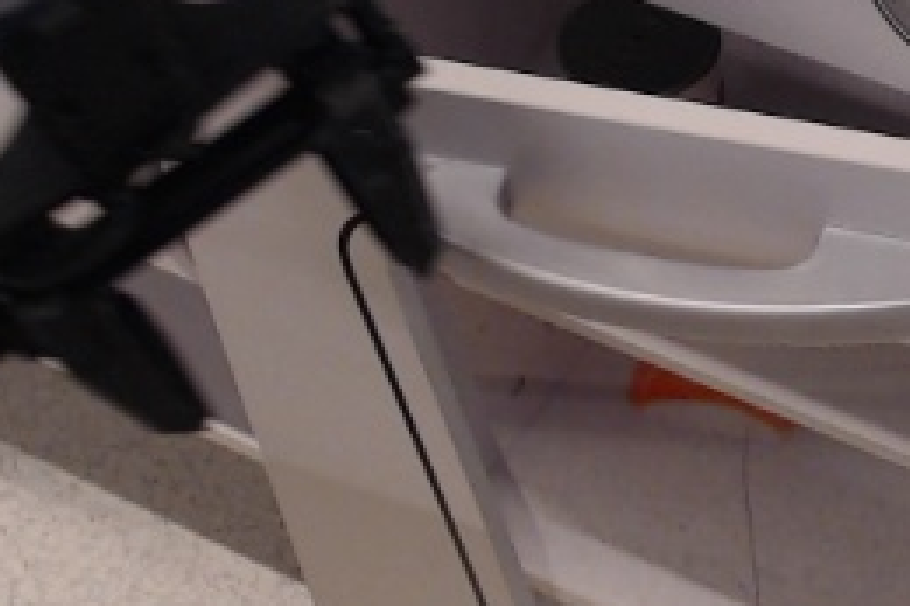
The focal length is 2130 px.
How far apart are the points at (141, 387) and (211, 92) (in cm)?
6.5
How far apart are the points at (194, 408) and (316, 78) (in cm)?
7.4
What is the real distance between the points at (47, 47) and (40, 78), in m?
0.006
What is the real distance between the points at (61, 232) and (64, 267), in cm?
1.0
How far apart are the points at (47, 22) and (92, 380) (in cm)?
7.9
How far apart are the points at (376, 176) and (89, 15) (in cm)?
7.0
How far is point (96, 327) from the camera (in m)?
0.409
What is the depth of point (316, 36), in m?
0.422
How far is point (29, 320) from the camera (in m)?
0.402
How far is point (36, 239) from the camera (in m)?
0.408
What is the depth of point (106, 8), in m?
0.379
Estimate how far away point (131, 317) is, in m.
0.429
